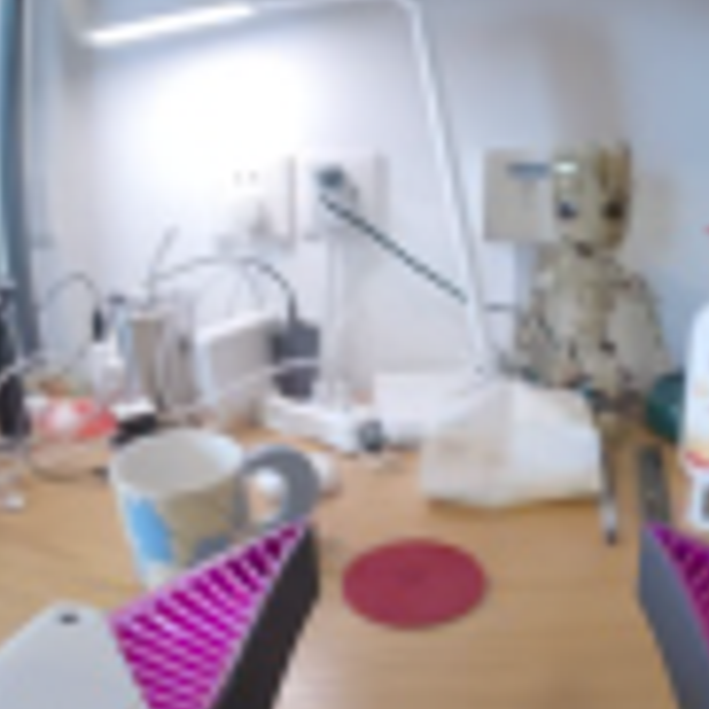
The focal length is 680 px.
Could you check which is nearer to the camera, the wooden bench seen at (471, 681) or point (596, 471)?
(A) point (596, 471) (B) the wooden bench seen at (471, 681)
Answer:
B
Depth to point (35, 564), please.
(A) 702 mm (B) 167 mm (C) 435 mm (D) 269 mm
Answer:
C
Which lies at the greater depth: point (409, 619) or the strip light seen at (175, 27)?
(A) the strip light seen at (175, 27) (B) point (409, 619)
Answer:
A
